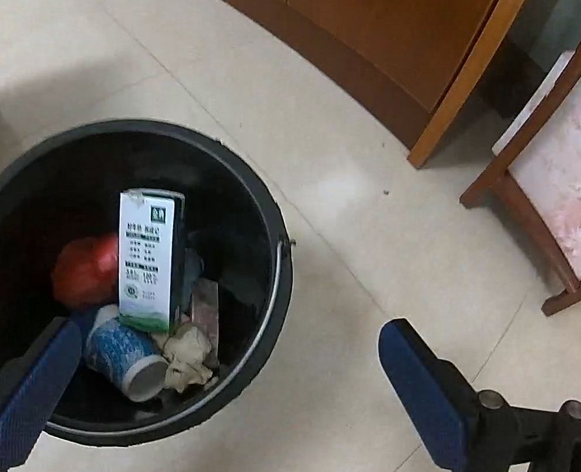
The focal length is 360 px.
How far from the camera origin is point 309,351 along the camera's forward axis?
44.5 cm

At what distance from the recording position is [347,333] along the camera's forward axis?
46.6 cm

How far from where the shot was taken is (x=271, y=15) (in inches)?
27.26

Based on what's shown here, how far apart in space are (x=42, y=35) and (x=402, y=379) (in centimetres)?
99.1

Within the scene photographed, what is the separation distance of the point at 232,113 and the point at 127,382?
1.566 feet

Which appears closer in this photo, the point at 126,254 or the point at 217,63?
the point at 126,254

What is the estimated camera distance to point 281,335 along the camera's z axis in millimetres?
447

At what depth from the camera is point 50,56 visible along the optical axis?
0.594 metres

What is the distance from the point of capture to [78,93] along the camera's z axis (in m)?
0.559

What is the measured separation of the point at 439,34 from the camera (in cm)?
44.5

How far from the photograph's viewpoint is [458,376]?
8.3 centimetres

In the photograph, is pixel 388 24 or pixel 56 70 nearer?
pixel 388 24

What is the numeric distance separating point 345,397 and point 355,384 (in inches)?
0.88

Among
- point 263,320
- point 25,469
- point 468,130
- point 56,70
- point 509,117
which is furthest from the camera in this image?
point 509,117

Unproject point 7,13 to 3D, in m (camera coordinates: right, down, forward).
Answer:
(-0.819, -0.675, 0.660)

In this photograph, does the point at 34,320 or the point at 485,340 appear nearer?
the point at 34,320

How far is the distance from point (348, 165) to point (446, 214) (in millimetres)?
198

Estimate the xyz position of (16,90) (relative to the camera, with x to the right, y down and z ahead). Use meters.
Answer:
(-0.558, -0.305, 0.536)

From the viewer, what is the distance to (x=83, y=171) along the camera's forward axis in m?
0.268

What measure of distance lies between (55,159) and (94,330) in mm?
168

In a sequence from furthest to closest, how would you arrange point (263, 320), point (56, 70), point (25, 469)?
point (56, 70), point (25, 469), point (263, 320)

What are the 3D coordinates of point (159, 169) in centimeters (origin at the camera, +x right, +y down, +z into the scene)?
(-11.2, -5.8, 29.1)
